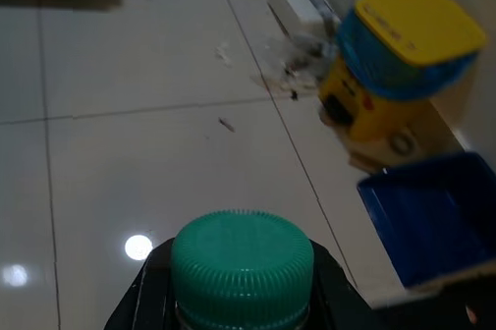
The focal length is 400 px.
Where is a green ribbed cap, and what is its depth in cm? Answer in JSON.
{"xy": [243, 264], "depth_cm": 6.5}
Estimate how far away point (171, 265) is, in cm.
7.0
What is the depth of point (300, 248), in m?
0.07
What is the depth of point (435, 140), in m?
0.89
